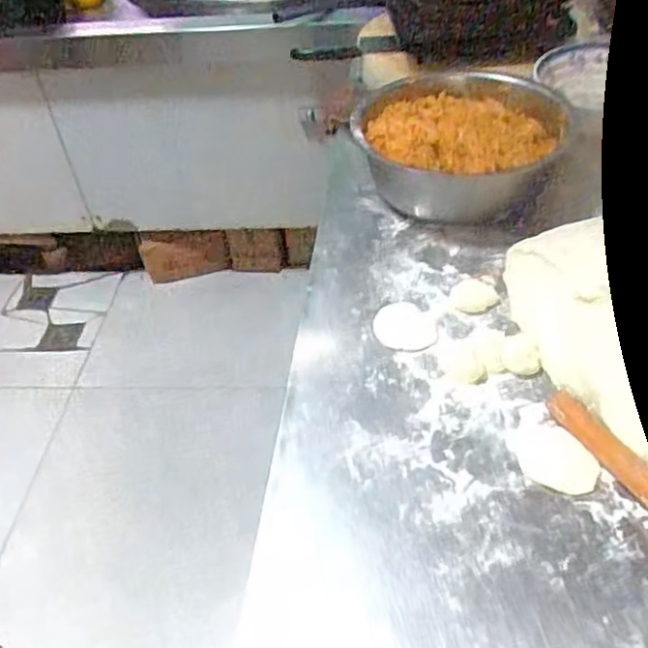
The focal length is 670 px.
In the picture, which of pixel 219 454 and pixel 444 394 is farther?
pixel 219 454

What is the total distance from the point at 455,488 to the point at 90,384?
151.3 cm

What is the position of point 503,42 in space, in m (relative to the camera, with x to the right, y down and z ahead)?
(0.351, -0.551, 1.306)

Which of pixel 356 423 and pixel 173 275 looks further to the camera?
pixel 173 275

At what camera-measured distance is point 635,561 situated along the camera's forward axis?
0.54 metres

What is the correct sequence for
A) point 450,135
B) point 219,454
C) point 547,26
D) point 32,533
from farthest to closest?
point 219,454 > point 32,533 > point 547,26 > point 450,135

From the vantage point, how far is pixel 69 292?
7.068 ft

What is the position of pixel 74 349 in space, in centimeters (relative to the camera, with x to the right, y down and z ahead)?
(-75.0, 7.7, 201.3)

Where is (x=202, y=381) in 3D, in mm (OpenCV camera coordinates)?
(-353, 167, 1942)

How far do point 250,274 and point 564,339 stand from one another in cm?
156.1

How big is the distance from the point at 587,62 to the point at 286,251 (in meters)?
1.12

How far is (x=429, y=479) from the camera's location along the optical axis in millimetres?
613

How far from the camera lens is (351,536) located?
58.2 cm

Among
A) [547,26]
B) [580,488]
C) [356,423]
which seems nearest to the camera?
[580,488]

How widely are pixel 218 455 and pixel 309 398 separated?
1168 millimetres

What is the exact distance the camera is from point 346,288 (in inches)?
32.83

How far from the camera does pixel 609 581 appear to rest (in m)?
0.53

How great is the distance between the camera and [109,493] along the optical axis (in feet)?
5.65

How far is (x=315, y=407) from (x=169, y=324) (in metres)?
1.48

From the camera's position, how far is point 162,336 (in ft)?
6.78

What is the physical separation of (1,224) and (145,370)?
65.0 cm

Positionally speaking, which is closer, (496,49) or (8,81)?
(496,49)

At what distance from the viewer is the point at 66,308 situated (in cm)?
212.1
